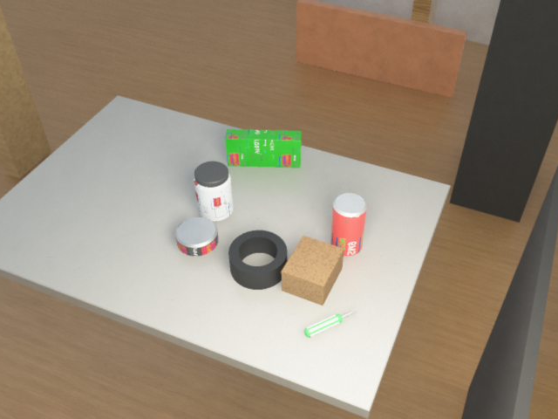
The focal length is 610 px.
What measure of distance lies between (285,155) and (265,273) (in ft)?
1.182

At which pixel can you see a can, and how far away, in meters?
(348,223), 1.155 meters

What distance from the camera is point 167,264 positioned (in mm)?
1220

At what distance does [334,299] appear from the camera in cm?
115.1

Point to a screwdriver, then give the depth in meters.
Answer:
[326, 324], 1.090 meters

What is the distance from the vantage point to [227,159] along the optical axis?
1.419m

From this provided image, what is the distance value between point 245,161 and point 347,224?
364mm

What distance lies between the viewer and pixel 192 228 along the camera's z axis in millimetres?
1243

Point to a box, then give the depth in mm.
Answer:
(263,148), 1391 mm

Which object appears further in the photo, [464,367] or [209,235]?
[464,367]

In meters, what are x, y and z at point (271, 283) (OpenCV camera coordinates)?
(-0.014, 0.141, 1.167)

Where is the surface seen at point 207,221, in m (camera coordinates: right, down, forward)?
(-0.148, 0.024, 1.257)

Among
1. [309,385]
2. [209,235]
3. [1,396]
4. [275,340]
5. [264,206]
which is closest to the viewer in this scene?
[309,385]

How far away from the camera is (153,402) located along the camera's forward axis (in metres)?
1.862

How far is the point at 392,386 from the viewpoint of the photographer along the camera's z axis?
1.883 m

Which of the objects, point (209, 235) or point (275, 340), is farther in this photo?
point (209, 235)

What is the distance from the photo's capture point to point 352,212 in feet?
3.757

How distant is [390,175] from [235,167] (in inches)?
14.24

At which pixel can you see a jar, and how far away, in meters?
(214, 190), 1.237 meters

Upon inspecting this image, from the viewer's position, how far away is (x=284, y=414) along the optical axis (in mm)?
1826

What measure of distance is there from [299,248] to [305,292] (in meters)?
0.087
